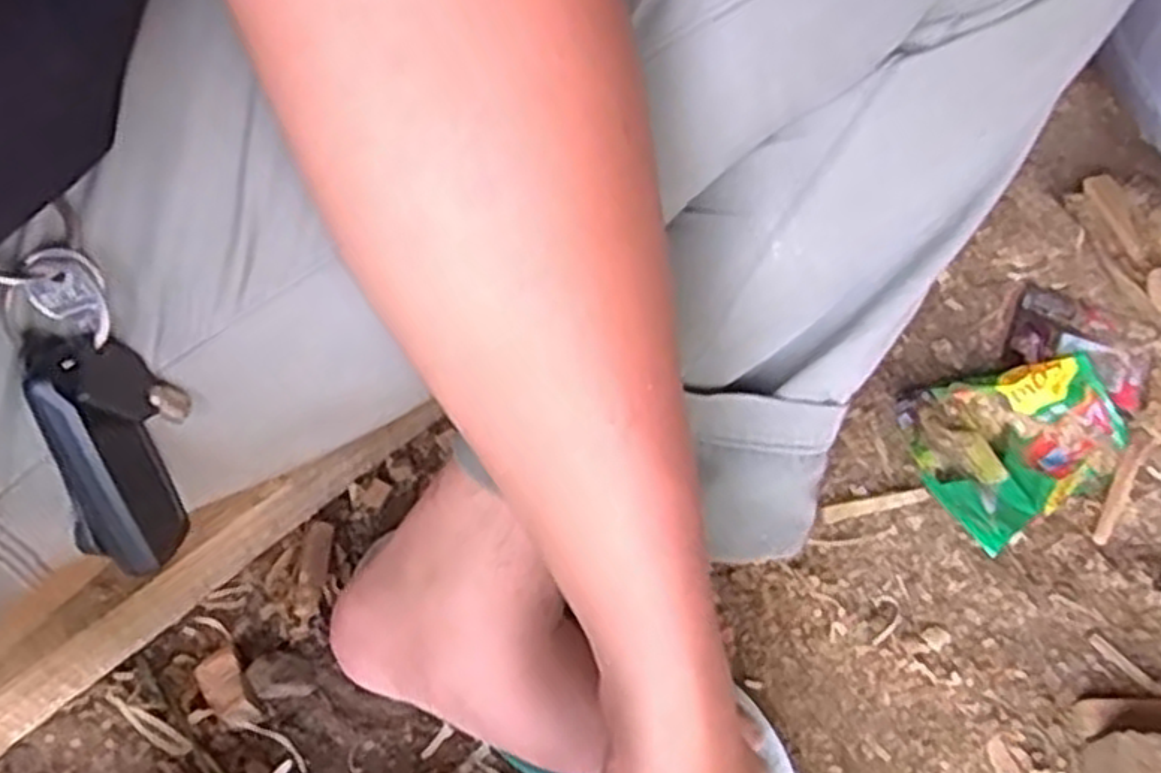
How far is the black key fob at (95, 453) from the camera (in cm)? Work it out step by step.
Edge pixels: (119, 341), (121, 570)
True size ≈ 6.7 cm
Apparent size = sqrt((121 - 119)^2 + (570 - 341)^2) = 229 px
Focal length ≈ 1000 px
Distance = focal length * true size / apparent size = 1000 * 6.7 / 229 = 29.3 cm
